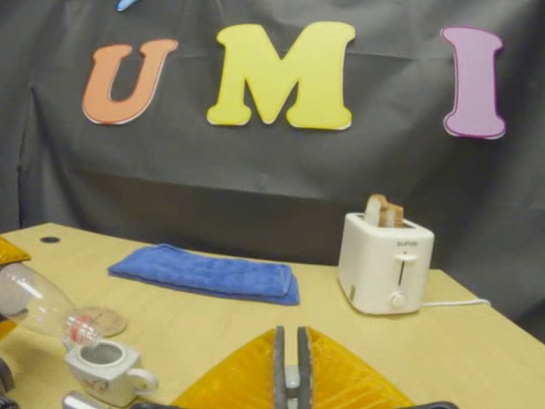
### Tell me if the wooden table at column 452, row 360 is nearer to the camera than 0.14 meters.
No

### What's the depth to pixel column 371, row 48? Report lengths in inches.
Roughly 26.0 inches from the viewpoint.

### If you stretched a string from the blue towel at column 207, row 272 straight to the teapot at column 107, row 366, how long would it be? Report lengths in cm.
approx 41.3 centimeters

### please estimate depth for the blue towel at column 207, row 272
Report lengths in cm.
63.0 centimeters.

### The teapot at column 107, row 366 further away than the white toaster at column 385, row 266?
No

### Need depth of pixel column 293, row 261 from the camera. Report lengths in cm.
78.4 centimeters.

